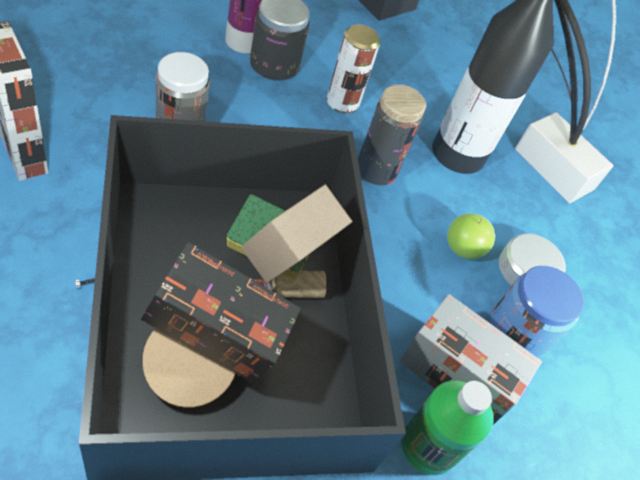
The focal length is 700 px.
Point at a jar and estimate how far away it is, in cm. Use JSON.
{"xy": [182, 87], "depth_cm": 86.5}
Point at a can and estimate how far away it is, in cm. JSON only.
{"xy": [528, 256], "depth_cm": 95.0}
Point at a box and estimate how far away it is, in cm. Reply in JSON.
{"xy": [470, 355], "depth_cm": 78.9}
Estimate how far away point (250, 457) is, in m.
0.685
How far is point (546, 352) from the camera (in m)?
0.907
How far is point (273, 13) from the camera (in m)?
1.026
